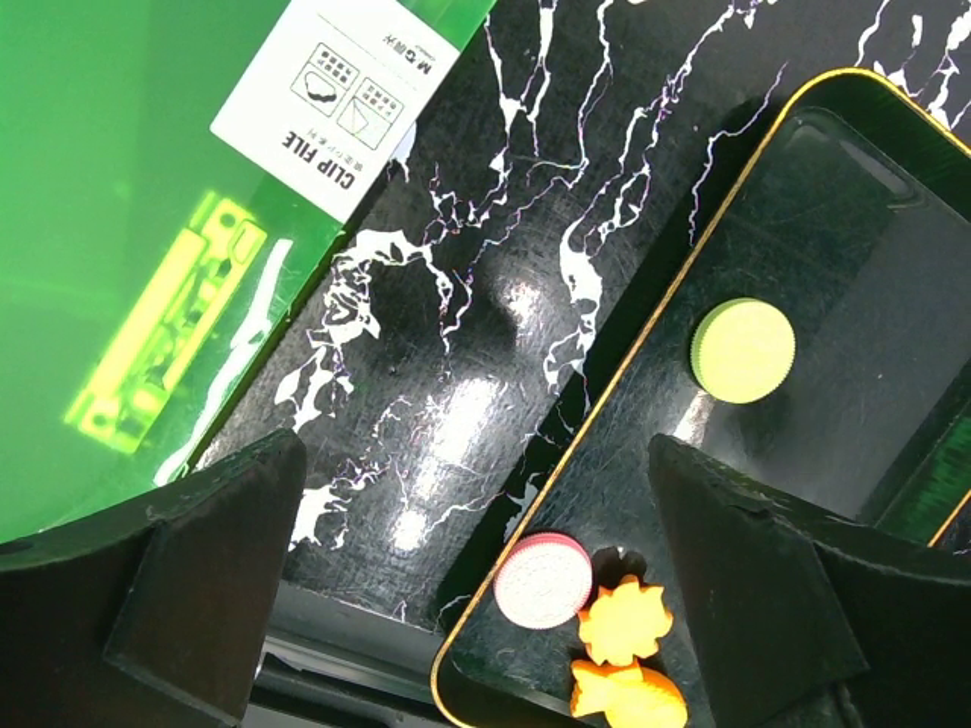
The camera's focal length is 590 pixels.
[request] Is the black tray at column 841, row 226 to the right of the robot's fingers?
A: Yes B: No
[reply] A
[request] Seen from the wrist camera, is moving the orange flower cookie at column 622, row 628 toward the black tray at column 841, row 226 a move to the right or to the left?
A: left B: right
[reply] B
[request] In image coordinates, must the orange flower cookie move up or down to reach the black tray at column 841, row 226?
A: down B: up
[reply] B
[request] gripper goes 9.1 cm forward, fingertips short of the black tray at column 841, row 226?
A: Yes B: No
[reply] A
